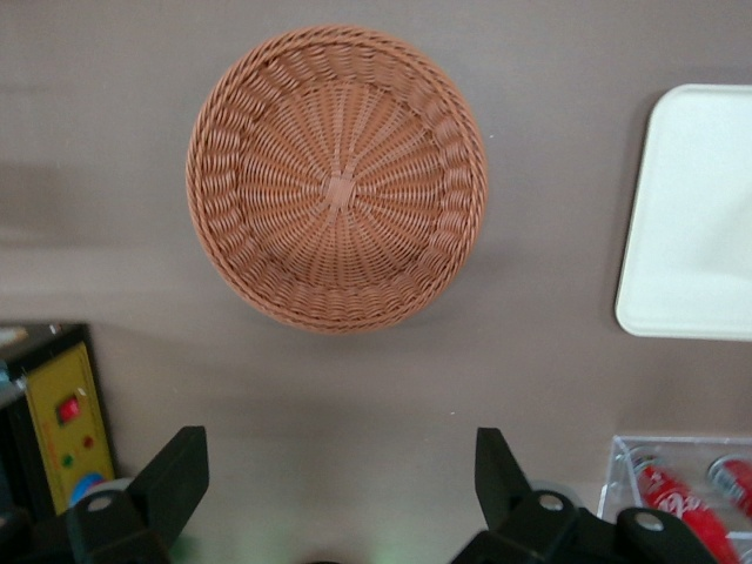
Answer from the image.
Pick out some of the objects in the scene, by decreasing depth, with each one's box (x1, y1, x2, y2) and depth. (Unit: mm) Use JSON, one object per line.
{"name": "clear plastic container", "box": [598, 436, 752, 564], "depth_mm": 563}
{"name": "red soda can", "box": [630, 448, 741, 564], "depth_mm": 506}
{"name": "white plastic tray", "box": [616, 85, 752, 341], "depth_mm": 500}
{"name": "black yellow control box", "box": [0, 323, 114, 519], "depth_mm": 492}
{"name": "brown wicker basket", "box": [187, 26, 486, 333], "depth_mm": 483}

